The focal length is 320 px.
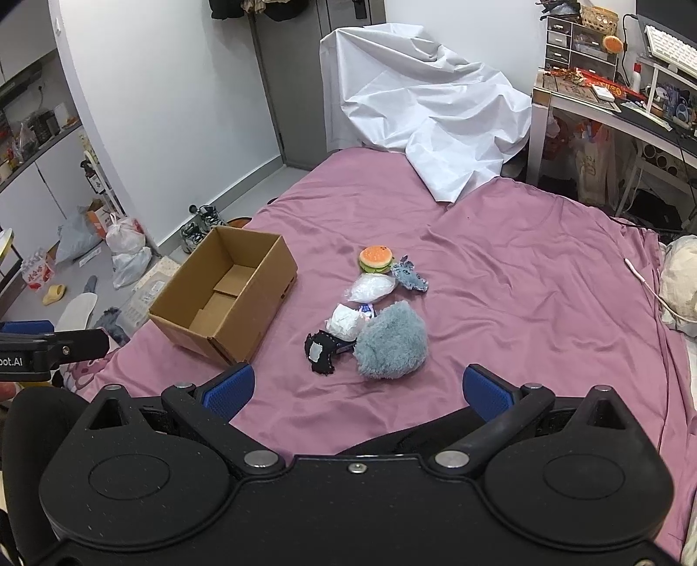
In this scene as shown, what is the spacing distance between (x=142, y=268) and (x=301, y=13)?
1374 mm

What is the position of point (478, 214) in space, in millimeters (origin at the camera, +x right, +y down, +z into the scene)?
(232, -138, 583)

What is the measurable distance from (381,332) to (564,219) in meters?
0.462

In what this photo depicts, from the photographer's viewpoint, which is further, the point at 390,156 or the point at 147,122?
the point at 147,122

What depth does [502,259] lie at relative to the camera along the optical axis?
493mm

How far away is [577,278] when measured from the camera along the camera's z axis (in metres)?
0.455

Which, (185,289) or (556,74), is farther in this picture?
(556,74)

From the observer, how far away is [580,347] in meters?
0.374

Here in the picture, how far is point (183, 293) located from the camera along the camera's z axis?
1.574 ft

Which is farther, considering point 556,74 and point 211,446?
point 556,74

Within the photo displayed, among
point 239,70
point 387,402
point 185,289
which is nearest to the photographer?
point 387,402

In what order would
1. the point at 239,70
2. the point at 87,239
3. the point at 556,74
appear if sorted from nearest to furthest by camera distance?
the point at 556,74
the point at 239,70
the point at 87,239

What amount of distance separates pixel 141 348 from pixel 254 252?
0.891 feet

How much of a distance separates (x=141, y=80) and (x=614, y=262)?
166.1 cm

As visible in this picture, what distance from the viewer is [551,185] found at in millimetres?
944

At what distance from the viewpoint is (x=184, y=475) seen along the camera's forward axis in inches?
1.82

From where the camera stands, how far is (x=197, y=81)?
1147 millimetres

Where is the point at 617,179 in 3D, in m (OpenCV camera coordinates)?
(0.792, -0.327, 0.712)

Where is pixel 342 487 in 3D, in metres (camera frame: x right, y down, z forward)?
(-0.003, 0.036, 0.050)

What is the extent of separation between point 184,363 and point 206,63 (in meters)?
1.410

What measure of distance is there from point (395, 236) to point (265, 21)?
1.423 metres

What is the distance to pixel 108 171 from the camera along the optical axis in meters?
1.051

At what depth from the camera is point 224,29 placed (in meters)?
1.095
